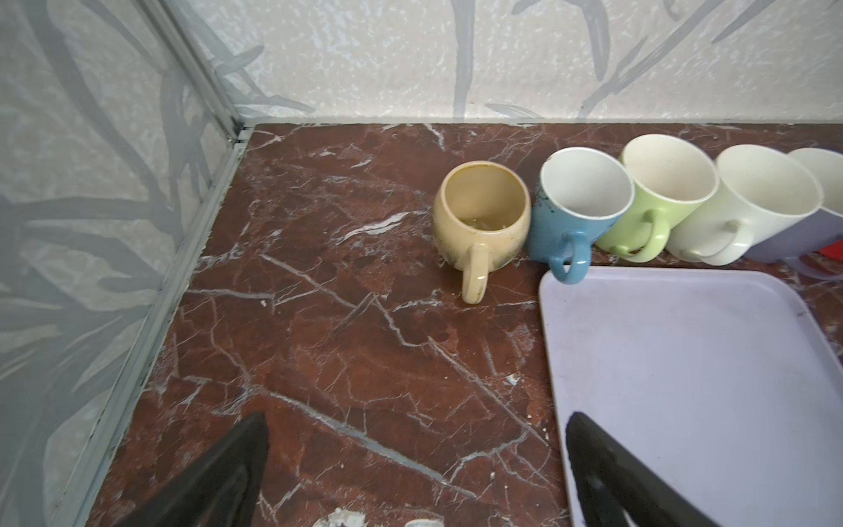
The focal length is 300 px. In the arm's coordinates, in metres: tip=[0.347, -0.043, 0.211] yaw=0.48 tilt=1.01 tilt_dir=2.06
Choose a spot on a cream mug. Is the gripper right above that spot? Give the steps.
Cream mug: at (481, 205)
Going straight down, the gripper lands at: (420, 447)
Error right in the picture: about 0.074 m
Error up in the picture: about 0.224 m
Picture right, in the arm's axes = (cos(yaw), sin(yaw)) = (cos(0.48), sin(0.48)) = (0.887, 0.462)
Picture up, in the arm's axes = (-sin(yaw), cos(yaw)) = (-0.462, 0.887)
Move = error right * picture right + error up * picture up = 0.074 * (0.887, 0.462) + 0.224 * (-0.462, 0.887) = (-0.038, 0.233) m
Goal = tip + move = (0.347, -0.043) + (-0.038, 0.233) = (0.309, 0.190) m
Distance to move = sqrt((-0.038)^2 + 0.233^2) = 0.236 m
Lined up (within 0.02 m)? 0.236 >= 0.02, so no
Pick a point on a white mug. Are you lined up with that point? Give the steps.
White mug: at (768, 193)
Going straight down, the gripper lands at: (420, 447)
Error right in the picture: about 0.350 m
Error up in the picture: about 0.199 m
Picture right, in the arm's axes = (cos(yaw), sin(yaw)) = (cos(0.48), sin(0.48)) = (0.887, 0.462)
Picture up, in the arm's axes = (-sin(yaw), cos(yaw)) = (-0.462, 0.887)
Move = error right * picture right + error up * picture up = 0.350 * (0.887, 0.462) + 0.199 * (-0.462, 0.887) = (0.219, 0.338) m
Goal = tip + move = (0.347, -0.043) + (0.219, 0.338) = (0.566, 0.295) m
Distance to move = sqrt(0.219^2 + 0.338^2) = 0.403 m
Lined up (within 0.02 m)? 0.403 >= 0.02, so no
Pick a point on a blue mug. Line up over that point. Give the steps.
Blue mug: at (586, 187)
Going straight down, the gripper lands at: (420, 447)
Error right in the picture: about 0.173 m
Error up in the picture: about 0.211 m
Picture right, in the arm's axes = (cos(yaw), sin(yaw)) = (cos(0.48), sin(0.48)) = (0.887, 0.462)
Picture up, in the arm's axes = (-sin(yaw), cos(yaw)) = (-0.462, 0.887)
Move = error right * picture right + error up * picture up = 0.173 * (0.887, 0.462) + 0.211 * (-0.462, 0.887) = (0.056, 0.267) m
Goal = tip + move = (0.347, -0.043) + (0.056, 0.267) = (0.403, 0.224) m
Distance to move = sqrt(0.056^2 + 0.267^2) = 0.273 m
Lined up before moving (within 0.02 m)? 0.273 >= 0.02, so no
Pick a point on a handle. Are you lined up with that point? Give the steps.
Handle: at (475, 271)
Going straight down, the gripper lands at: (420, 447)
Error right in the picture: about 0.051 m
Error up in the picture: about 0.124 m
Picture right, in the arm's axes = (cos(yaw), sin(yaw)) = (cos(0.48), sin(0.48)) = (0.887, 0.462)
Picture up, in the arm's axes = (-sin(yaw), cos(yaw)) = (-0.462, 0.887)
Move = error right * picture right + error up * picture up = 0.051 * (0.887, 0.462) + 0.124 * (-0.462, 0.887) = (-0.012, 0.134) m
Goal = tip + move = (0.347, -0.043) + (-0.012, 0.134) = (0.335, 0.091) m
Distance to move = sqrt((-0.012)^2 + 0.134^2) = 0.135 m
Lined up (within 0.02 m)? 0.135 >= 0.02, so no
